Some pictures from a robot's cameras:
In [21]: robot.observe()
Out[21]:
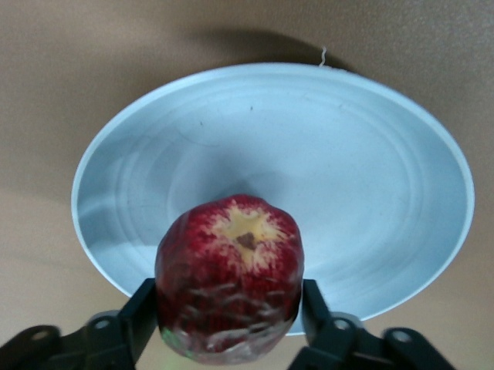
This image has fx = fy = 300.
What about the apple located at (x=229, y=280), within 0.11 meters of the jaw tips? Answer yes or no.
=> Yes.
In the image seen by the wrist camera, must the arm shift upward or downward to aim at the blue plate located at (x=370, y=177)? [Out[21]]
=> Up.
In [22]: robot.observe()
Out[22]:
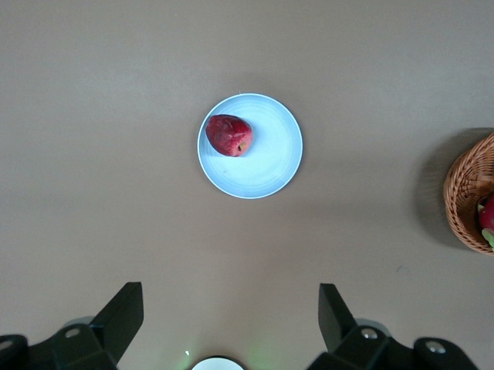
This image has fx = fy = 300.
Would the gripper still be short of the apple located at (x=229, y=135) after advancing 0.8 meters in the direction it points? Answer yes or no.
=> No.
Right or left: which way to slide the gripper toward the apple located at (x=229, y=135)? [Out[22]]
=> Left.
